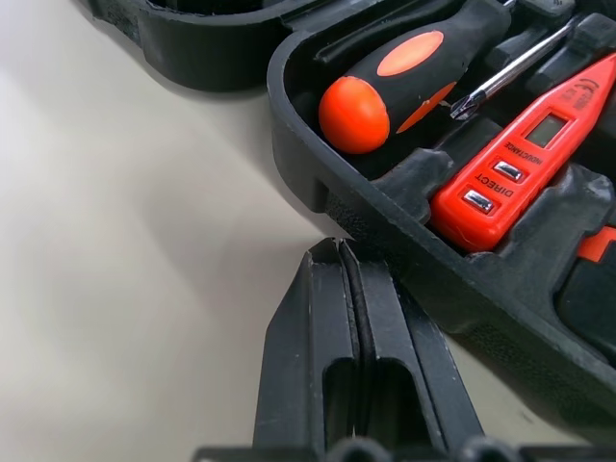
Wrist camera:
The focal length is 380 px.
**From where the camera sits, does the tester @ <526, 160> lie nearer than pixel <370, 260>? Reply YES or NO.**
NO

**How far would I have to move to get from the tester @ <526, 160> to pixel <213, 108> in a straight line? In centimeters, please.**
About 9.7 centimeters

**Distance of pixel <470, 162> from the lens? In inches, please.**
About 4.1 inches

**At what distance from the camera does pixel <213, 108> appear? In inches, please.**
About 4.9 inches

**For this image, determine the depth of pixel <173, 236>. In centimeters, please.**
About 10.3 centimeters

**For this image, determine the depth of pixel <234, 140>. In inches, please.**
About 4.7 inches

